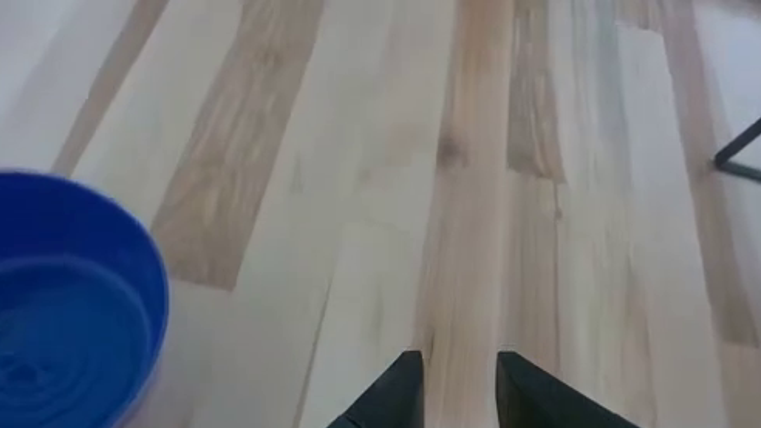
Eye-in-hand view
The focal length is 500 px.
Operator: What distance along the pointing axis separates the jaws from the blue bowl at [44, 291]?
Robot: 3.9 in
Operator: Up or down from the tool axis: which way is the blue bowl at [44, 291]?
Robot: down
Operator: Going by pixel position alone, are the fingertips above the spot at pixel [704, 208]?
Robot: no
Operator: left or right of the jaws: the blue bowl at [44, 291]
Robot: left
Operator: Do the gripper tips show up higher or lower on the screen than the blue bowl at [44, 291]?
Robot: lower
